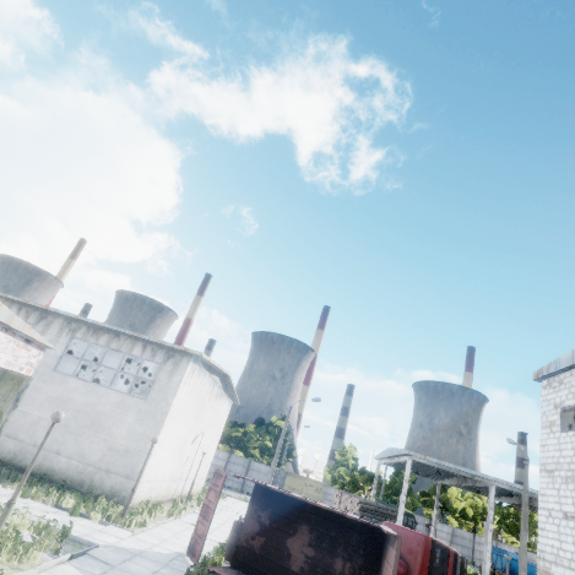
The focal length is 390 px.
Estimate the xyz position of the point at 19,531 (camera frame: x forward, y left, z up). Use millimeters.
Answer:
(10247, 6907, -6295)

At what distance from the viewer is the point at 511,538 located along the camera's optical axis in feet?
186

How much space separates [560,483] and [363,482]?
4762 centimetres

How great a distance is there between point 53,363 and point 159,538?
451 inches

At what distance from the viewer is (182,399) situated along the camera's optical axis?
22208 millimetres

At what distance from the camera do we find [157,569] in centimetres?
1235

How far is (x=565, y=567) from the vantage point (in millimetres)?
13976

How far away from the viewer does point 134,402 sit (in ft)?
68.7

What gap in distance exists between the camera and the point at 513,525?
187 feet

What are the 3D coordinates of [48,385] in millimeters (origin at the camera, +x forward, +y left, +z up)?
(21374, 12860, -5309)

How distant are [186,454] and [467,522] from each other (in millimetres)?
48906

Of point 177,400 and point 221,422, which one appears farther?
point 221,422

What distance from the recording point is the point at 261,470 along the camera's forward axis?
49455 millimetres

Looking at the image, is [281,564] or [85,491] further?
[85,491]

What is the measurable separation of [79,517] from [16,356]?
8051 mm

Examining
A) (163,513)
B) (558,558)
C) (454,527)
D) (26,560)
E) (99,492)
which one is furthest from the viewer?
(454,527)

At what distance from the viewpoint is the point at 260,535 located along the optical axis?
48.5 feet

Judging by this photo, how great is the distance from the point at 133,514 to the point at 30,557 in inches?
333

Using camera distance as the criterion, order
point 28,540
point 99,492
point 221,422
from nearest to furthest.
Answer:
1. point 28,540
2. point 99,492
3. point 221,422

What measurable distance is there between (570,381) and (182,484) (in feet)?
78.5

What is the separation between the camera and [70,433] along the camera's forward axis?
66.7ft

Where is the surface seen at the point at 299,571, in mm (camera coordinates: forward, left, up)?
(13488, -428, -9777)

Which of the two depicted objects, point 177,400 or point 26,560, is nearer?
point 26,560
